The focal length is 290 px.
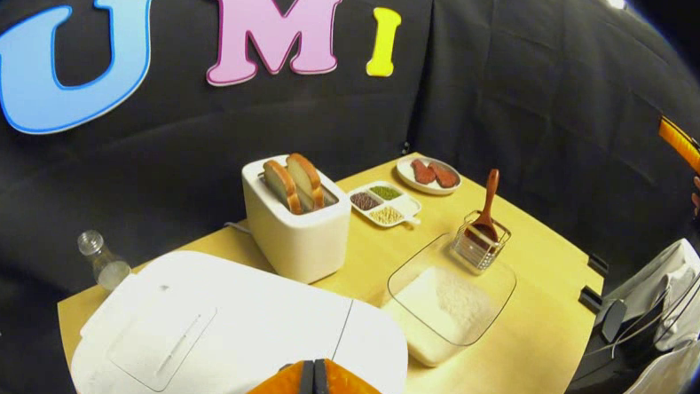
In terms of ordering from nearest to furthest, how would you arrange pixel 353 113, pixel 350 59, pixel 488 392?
pixel 488 392 → pixel 350 59 → pixel 353 113

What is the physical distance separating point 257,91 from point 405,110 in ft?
1.84

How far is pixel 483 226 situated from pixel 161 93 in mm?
693

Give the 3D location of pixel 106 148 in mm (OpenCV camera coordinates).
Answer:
(-417, -119, 359)

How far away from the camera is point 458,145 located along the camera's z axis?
1.02 meters

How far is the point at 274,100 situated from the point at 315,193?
299mm

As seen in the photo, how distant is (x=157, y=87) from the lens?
1.283ft

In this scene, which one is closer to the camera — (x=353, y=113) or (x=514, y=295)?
(x=514, y=295)

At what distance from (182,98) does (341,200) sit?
0.37m

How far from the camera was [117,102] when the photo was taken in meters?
0.34

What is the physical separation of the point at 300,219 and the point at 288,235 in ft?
0.12

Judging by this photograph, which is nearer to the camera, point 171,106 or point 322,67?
point 171,106

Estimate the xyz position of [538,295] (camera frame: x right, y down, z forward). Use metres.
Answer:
(0.454, 0.236, 0.523)

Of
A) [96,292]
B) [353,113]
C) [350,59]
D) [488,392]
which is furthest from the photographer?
[353,113]

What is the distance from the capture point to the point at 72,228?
339mm

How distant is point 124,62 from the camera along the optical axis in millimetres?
316

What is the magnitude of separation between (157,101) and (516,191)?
53.71 inches

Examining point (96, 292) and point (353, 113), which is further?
point (353, 113)

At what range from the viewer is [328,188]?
0.47m

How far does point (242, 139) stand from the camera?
577 mm

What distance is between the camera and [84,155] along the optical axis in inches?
12.84

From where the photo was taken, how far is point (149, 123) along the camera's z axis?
0.41 metres

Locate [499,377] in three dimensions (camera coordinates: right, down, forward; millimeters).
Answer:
(280, 336, 350)
